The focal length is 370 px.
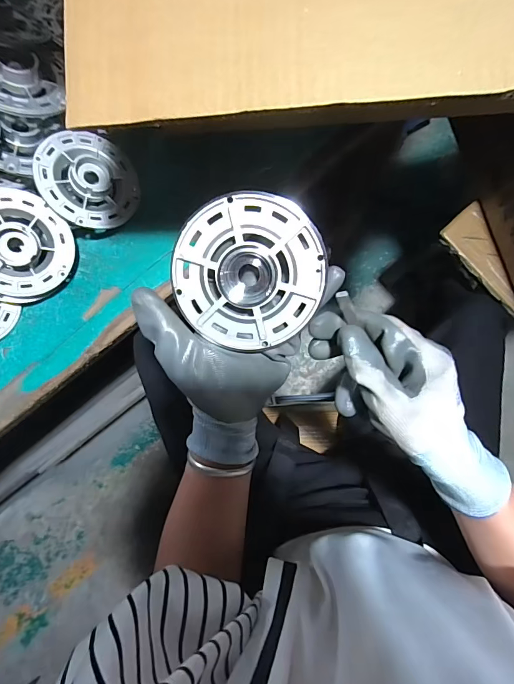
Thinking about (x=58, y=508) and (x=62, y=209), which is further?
(x=58, y=508)

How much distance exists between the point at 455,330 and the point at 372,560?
371 mm

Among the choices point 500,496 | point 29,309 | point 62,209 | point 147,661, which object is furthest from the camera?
point 29,309

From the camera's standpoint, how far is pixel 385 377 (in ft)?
0.793

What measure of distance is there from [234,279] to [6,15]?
410 millimetres

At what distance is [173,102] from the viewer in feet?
0.777

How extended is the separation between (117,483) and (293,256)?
1134 millimetres

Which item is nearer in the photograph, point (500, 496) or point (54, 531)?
point (500, 496)

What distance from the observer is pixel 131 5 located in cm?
24.4

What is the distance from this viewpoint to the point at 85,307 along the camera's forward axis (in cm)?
45.7

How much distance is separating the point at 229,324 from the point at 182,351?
0.133 feet

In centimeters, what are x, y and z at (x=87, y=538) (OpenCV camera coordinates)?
(-52.1, 60.5, 114.6)

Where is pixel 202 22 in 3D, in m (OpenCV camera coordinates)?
(-0.035, -0.203, 0.236)

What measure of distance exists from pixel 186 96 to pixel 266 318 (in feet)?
0.500

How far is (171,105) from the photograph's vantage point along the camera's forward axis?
0.237 metres

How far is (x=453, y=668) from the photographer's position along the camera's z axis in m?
0.207

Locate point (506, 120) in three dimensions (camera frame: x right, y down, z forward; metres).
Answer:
(0.394, -0.350, 0.588)

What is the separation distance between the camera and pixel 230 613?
247mm

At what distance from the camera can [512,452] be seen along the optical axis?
101.8 cm

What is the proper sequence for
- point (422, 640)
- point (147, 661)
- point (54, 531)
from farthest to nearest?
point (54, 531), point (422, 640), point (147, 661)

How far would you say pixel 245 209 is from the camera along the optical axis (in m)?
0.259

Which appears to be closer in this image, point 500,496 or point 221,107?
point 221,107
